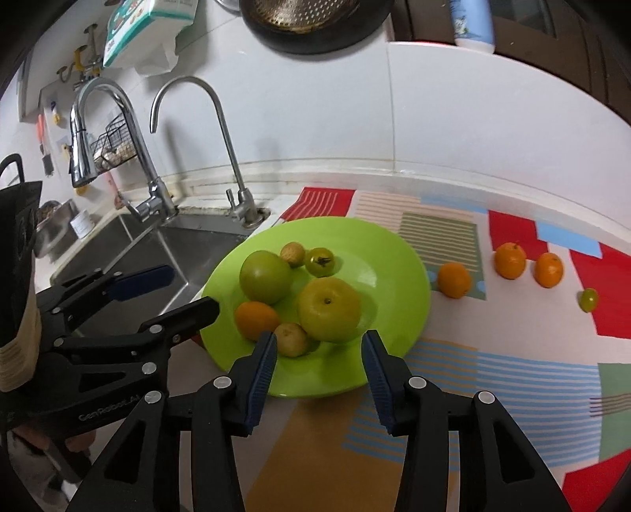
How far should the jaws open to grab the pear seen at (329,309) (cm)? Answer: roughly 4.6 centimetres
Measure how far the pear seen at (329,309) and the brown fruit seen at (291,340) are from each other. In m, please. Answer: roughly 0.038 metres
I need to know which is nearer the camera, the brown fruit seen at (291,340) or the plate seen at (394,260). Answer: the brown fruit
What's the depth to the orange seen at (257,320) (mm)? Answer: roughly 188 millimetres
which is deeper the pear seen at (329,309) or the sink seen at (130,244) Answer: the sink
